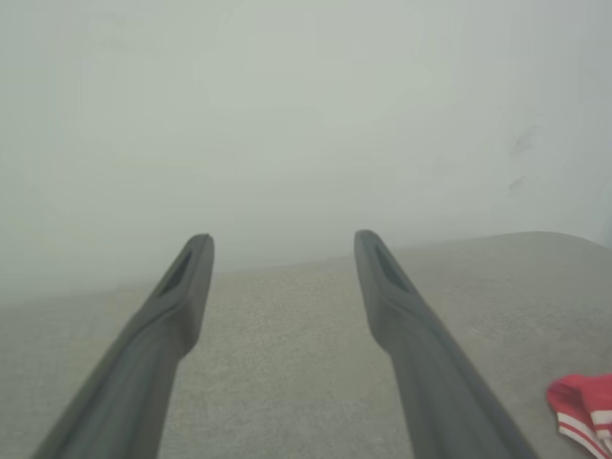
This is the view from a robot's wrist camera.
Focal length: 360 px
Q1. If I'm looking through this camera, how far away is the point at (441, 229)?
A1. 753 mm

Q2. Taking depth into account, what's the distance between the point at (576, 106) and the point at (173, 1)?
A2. 804 mm

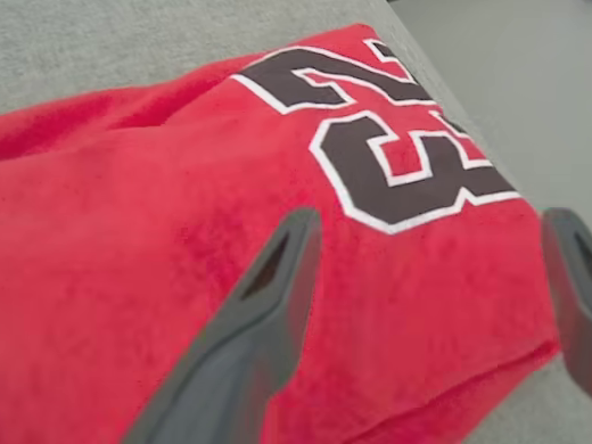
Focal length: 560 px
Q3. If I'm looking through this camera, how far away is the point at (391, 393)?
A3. 154 mm

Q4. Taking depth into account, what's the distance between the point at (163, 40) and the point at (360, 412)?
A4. 169 mm

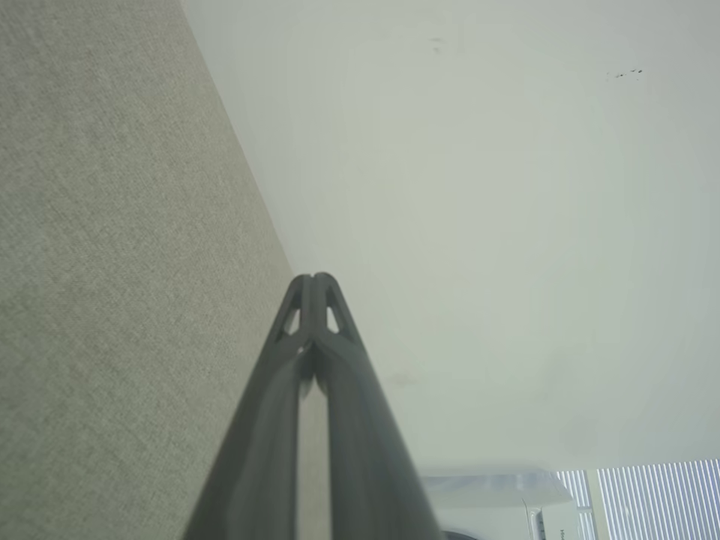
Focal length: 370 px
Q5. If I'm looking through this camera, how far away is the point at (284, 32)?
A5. 491 mm

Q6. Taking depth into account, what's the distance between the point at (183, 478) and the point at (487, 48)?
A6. 598 mm

